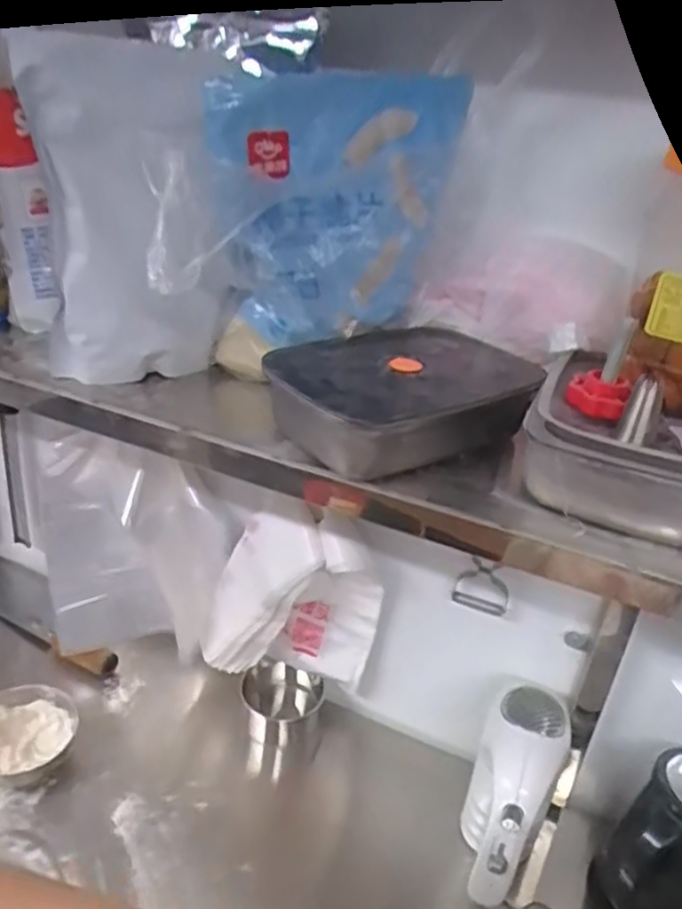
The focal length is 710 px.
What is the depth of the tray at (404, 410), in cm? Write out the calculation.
Edge pixels: (274, 423), (546, 375)
Physical span ≈ 19.6 cm
Apparent span = √((546 - 274)² + (423 - 375)²) = 276 px
Depth = focal length · physical span / apparent span = 710 · 19.6 / 276 = 50.4 cm
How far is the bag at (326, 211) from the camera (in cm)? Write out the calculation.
Edge pixels: (331, 70), (331, 336)
Physical span ≈ 19.1 cm
Apparent span = 336 - 70 = 266 px
Depth = focal length · physical span / apparent span = 710 · 19.1 / 266 = 51.0 cm
